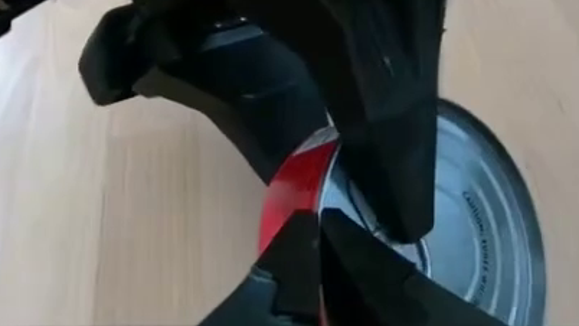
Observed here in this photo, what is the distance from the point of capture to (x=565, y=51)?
225mm

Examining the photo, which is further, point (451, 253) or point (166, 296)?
point (166, 296)

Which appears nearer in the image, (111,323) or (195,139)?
(111,323)

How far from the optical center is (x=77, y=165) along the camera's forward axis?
0.226m

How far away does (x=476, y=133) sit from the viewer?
5.30 inches

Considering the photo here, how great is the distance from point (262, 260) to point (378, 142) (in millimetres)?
45

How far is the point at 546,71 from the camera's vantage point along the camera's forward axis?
8.69 inches

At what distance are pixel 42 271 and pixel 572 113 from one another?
244 mm

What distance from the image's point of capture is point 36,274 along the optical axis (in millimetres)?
201

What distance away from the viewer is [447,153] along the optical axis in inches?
5.19

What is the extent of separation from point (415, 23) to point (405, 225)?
0.163 ft

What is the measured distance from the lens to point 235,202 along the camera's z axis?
0.680 feet

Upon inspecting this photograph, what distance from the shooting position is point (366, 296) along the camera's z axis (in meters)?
0.068

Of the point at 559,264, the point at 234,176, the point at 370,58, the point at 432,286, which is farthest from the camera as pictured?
the point at 234,176

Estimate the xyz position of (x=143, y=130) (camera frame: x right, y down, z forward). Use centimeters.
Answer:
(-7.4, -1.6, 23.1)

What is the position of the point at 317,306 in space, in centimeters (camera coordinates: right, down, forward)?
(0.4, 1.9, 6.4)

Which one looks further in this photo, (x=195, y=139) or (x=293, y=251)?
(x=195, y=139)

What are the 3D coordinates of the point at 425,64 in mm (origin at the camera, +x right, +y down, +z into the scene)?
(33, -24, 116)

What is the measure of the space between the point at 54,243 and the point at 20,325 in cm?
3.6

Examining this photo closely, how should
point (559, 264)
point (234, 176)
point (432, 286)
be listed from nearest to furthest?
point (432, 286), point (559, 264), point (234, 176)

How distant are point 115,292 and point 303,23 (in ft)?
0.483

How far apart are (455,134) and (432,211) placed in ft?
0.079

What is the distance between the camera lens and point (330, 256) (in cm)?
8.4
